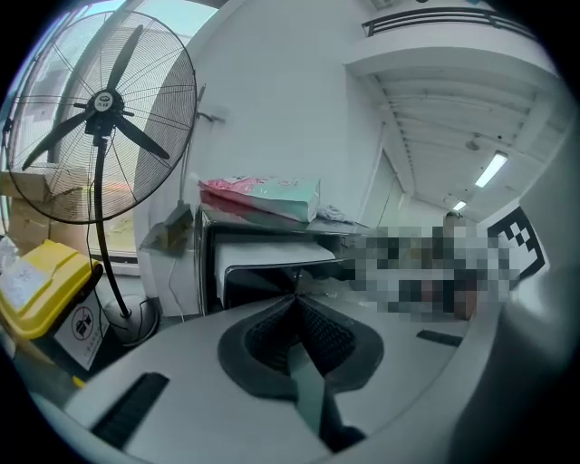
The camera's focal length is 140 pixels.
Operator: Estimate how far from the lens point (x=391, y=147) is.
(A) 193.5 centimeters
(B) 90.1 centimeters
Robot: (A)
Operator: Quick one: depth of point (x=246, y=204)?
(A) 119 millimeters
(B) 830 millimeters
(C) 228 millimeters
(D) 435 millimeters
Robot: (C)
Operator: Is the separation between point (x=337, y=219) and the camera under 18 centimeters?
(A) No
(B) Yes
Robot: (A)
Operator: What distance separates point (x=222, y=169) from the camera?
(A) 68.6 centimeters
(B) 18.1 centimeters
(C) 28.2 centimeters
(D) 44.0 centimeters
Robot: (A)
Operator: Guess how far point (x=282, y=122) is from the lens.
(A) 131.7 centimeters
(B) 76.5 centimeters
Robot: (B)
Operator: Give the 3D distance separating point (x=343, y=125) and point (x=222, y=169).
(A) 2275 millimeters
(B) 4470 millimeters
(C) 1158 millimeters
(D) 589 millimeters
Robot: (C)
